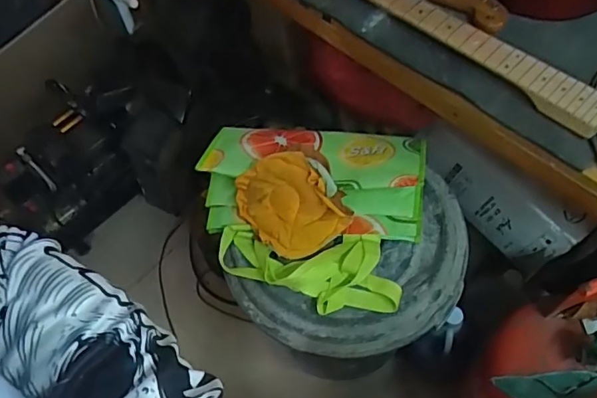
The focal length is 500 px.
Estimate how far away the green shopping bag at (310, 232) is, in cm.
85.7
